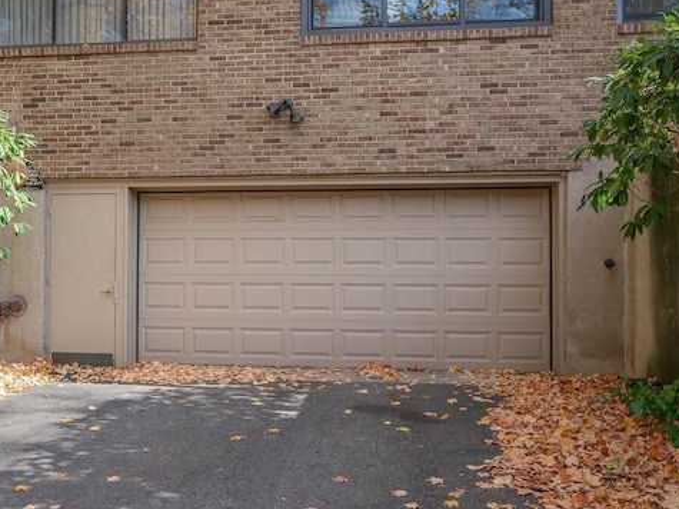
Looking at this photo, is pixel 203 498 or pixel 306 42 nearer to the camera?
pixel 203 498

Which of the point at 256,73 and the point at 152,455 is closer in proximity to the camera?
the point at 152,455

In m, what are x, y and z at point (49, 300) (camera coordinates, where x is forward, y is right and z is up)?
(8.32, -3.68, -0.59)

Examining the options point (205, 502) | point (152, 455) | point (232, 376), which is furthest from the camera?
point (232, 376)

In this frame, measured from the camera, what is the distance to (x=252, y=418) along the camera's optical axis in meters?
5.82

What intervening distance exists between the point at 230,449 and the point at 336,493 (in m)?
1.15

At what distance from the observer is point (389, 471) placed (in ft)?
14.7

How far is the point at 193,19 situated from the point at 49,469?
595 cm

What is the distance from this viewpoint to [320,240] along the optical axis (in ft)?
27.5

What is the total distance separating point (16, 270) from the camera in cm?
826

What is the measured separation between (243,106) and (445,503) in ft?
18.5

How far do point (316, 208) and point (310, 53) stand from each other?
1.87 meters

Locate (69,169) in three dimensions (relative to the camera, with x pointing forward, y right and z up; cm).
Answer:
(824, -338, 106)

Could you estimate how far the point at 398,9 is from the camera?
8.20 metres

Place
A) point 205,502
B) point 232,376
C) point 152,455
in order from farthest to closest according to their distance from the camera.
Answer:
point 232,376 > point 152,455 > point 205,502

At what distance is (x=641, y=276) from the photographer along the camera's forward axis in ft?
24.2

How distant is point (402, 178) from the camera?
8.08m

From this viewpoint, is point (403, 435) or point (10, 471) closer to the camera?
point (10, 471)

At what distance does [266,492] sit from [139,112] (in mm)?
5683

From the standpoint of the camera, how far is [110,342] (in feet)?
27.0

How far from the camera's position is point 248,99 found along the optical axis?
815 cm

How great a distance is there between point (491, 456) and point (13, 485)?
3188 millimetres

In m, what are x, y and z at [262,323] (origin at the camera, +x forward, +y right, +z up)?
(8.38, -0.97, -0.87)
